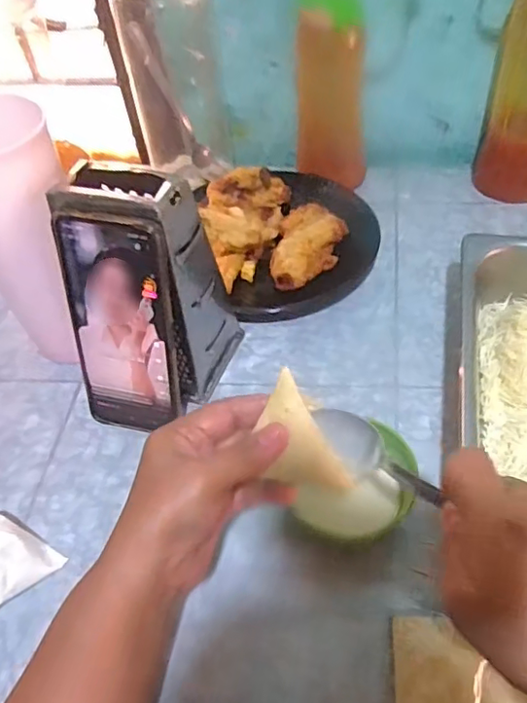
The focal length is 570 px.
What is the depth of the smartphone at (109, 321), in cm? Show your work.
Edge pixels: (98, 191), (148, 430)
True size parallel to the image plane ≈ 17.7 cm
Apparent size = sqrt((148 - 98)^2 + (430 - 191)^2) = 244 px
Depth = focal length * true size / apparent size = 570 * 17.7 / 244 = 41.3 cm
